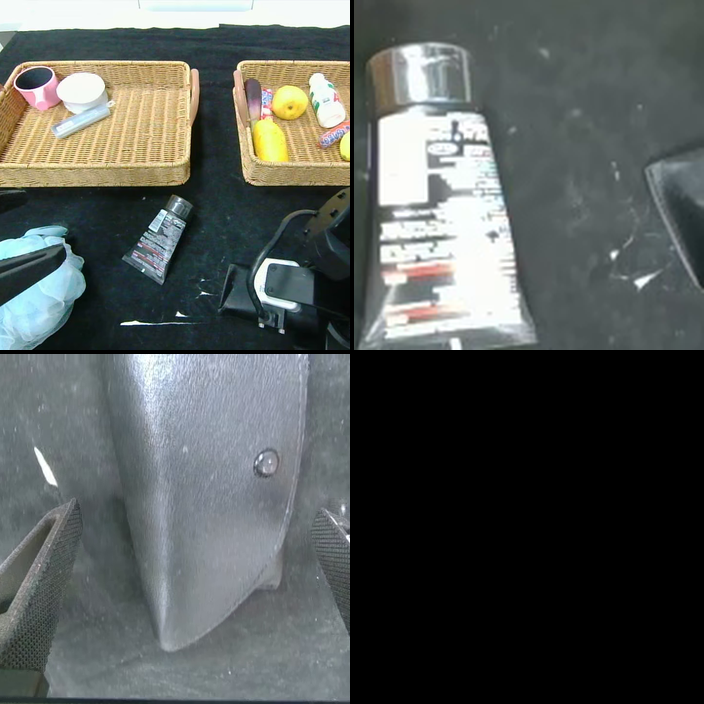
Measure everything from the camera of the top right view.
Is point (386, 184) less than 60 centimetres out from the lens? Answer yes or no. -> yes
For this image, determine the depth of the tube seen at (438, 241). Measure in cm. Round it. Write numbers in words. -> thirty-two centimetres
Check whether point (702, 91) lies at a greater depth than point (626, 253). Answer yes or no. -> yes
Point (538, 15) vs point (524, 227), which is nearer the lens? -> point (524, 227)
So how far away from us is point (559, 329) in this picture? Measure in cm. Round it. Write numbers in words. -> thirty-four centimetres
